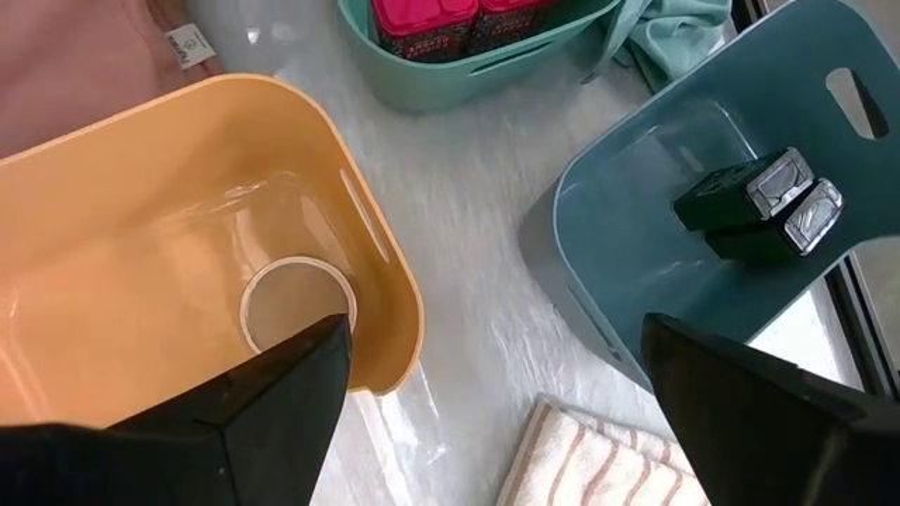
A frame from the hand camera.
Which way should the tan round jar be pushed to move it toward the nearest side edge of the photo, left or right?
left
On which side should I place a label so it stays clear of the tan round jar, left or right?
right
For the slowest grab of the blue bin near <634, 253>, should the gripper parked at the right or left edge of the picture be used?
left
